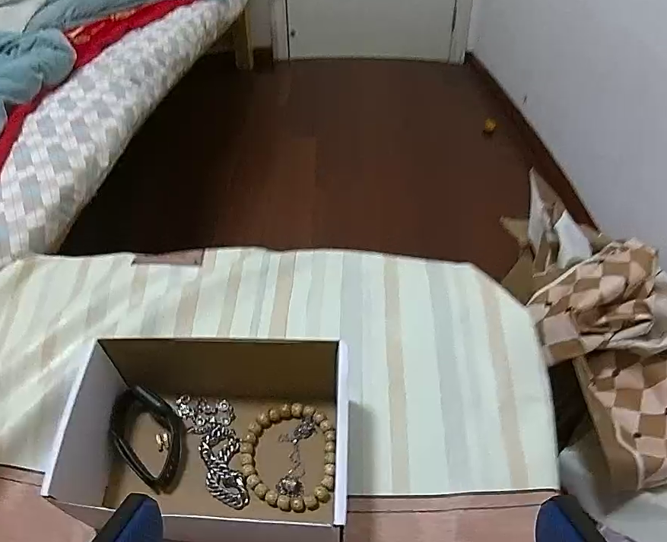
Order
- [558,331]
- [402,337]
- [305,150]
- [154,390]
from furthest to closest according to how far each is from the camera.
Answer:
[305,150] > [558,331] > [402,337] > [154,390]

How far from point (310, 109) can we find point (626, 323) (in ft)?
4.600

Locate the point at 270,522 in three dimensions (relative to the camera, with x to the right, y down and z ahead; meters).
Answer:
(-0.033, 0.124, 0.208)

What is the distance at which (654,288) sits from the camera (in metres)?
0.693

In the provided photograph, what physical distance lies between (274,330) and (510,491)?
0.226m

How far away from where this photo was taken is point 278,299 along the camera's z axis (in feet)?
1.351

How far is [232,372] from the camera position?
1.039 ft

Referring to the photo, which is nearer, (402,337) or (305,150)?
(402,337)

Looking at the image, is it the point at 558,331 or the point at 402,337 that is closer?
the point at 402,337

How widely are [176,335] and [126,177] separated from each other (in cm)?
123.2

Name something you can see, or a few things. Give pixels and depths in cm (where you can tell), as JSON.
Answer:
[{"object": "striped cloth", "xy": [427, 337], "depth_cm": 37.7}, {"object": "black band", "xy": [145, 444]}, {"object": "bead bracelet", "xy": [287, 458]}, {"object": "silver chain", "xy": [219, 458]}]

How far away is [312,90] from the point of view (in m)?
1.865

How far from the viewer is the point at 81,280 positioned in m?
0.440

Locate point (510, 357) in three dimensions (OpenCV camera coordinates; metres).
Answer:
(0.143, 0.066, 0.355)

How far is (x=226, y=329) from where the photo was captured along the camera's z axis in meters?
0.389

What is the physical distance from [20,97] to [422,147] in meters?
1.195

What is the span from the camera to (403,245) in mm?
1162

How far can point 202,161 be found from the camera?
1.472m
